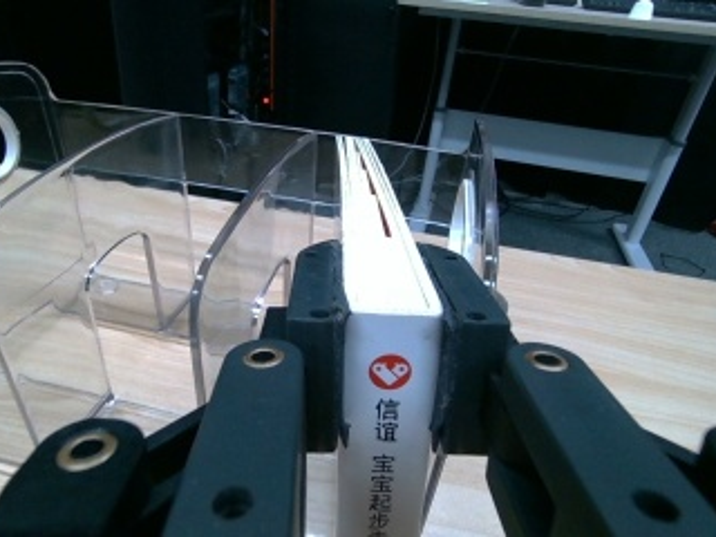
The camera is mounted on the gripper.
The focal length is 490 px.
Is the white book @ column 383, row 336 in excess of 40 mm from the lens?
Yes
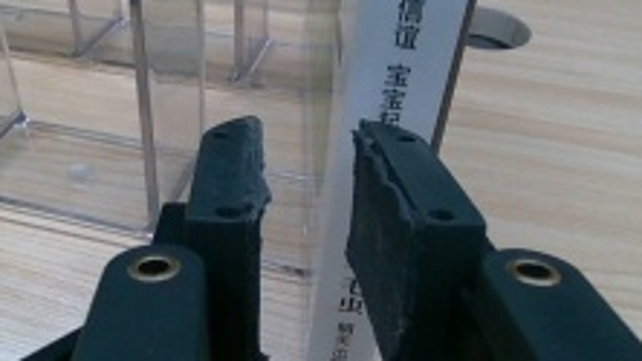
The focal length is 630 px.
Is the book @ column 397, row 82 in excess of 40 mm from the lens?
Yes
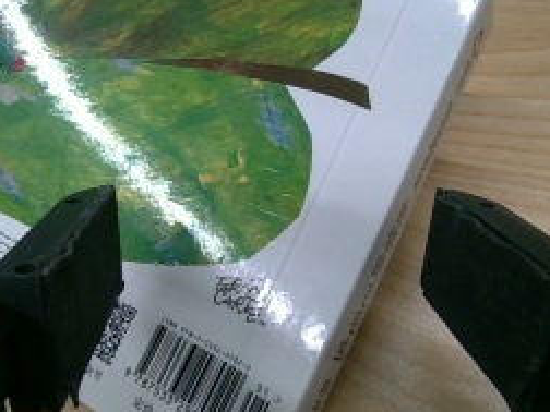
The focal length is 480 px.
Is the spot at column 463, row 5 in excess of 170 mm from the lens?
No
